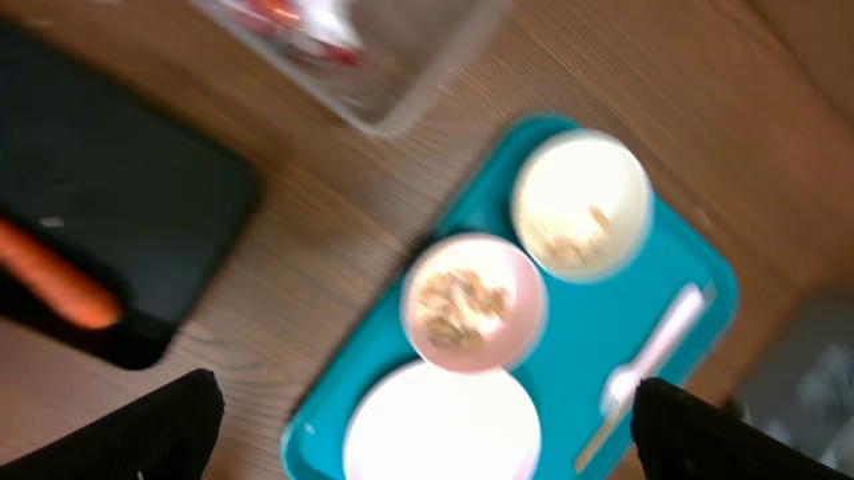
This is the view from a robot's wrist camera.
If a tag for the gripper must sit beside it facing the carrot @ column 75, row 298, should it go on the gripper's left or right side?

Left.

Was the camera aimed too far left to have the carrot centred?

No.

